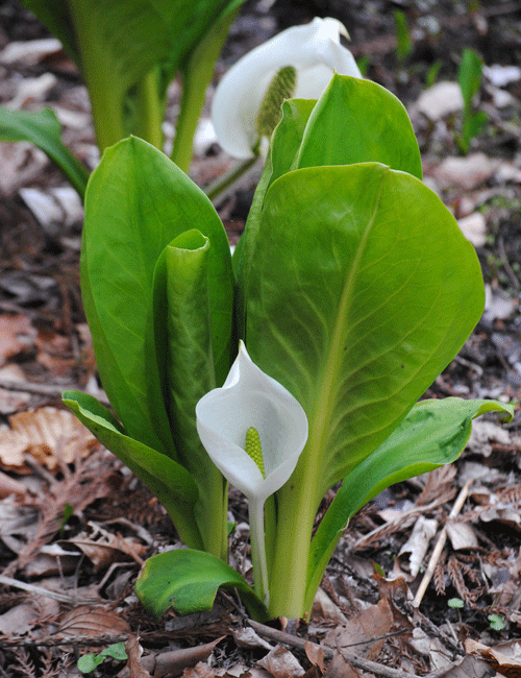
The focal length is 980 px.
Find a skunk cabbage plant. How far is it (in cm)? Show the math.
Pixel: (305, 337)
Opposite edges: (205, 608), (347, 78)
Size in the image = √((347 - 205)² + (608 - 78)²) = 549 px
Physical size ≈ 38.1 cm
Distance from the camera = focal length × physical size / size in the image = 980 × 38.1 / 549 = 68.0 cm
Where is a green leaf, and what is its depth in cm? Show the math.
Pixel: (350, 322)
Opposite edges: (291, 613), (381, 166)
Size in the image = √((381 - 291)² + (613 - 166)²) = 456 px
Physical size ≈ 30.4 cm
Distance from the camera = focal length × physical size / size in the image = 980 × 30.4 / 456 = 65.3 cm
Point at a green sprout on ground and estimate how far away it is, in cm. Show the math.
Pixel: (101, 657)
Opposite edges: (78, 667), (124, 649)
Size in the image = √((124 - 78)² + (667 - 649)²) = 49 px
Physical size ≈ 3.7 cm
Distance from the camera = focal length × physical size / size in the image = 980 × 3.7 / 49 = 74.0 cm
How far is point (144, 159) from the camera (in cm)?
68.0
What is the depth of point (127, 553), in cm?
86.0
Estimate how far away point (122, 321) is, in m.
0.708
